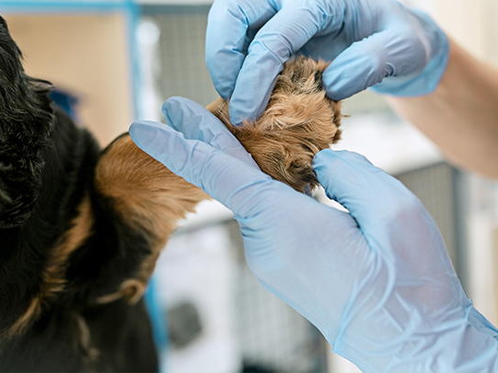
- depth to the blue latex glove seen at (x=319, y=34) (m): 0.367
